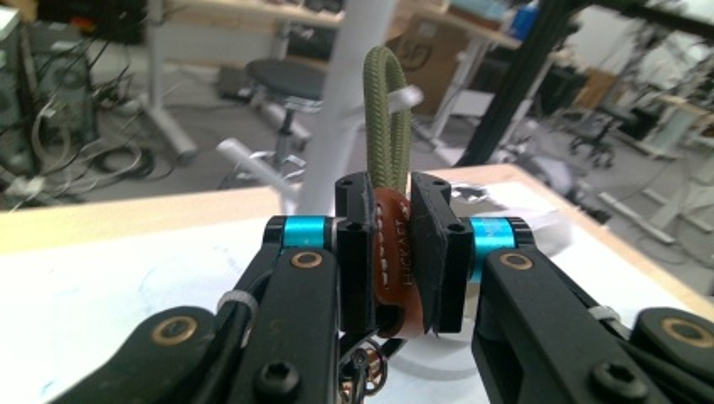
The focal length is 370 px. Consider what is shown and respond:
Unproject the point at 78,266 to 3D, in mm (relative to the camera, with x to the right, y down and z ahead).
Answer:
(-213, 49, 276)

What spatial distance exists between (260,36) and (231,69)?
1.730ft

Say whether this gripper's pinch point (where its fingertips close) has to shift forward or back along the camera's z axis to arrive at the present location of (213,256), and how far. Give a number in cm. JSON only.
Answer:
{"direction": "forward", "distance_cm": 20.9}

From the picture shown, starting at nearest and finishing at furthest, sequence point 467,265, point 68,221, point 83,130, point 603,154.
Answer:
point 467,265 < point 68,221 < point 83,130 < point 603,154

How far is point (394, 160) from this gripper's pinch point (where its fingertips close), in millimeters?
27

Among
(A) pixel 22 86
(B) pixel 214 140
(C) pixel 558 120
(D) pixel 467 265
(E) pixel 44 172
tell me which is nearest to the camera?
(D) pixel 467 265

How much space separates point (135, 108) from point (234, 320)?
1913mm

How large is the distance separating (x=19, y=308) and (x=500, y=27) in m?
2.253

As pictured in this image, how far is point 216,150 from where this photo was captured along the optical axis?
5.226 feet

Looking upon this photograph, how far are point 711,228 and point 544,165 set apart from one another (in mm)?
1775

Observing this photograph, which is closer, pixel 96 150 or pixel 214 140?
pixel 96 150

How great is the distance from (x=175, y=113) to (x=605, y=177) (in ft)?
10.216

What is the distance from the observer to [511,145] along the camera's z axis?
2.745 meters

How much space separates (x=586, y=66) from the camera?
3.653 metres

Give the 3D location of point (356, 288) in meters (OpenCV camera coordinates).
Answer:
(0.000, 0.020, 0.085)

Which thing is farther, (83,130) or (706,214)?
(706,214)

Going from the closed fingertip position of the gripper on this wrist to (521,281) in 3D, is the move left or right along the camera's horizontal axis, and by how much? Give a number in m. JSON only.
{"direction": "right", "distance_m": 0.020}

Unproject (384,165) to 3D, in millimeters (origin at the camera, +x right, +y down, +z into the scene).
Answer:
(9, -12, 120)

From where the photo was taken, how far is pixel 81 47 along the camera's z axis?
1255 mm

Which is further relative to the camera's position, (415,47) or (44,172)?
(415,47)

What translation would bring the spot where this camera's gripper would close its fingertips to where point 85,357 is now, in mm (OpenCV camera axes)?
(-182, 91, 115)

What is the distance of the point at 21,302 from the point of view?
0.244m

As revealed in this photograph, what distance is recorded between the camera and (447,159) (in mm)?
2227

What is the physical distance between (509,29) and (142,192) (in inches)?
78.27

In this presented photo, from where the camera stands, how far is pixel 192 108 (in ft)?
5.997

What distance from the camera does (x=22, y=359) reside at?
219 millimetres

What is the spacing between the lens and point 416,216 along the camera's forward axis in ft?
0.320
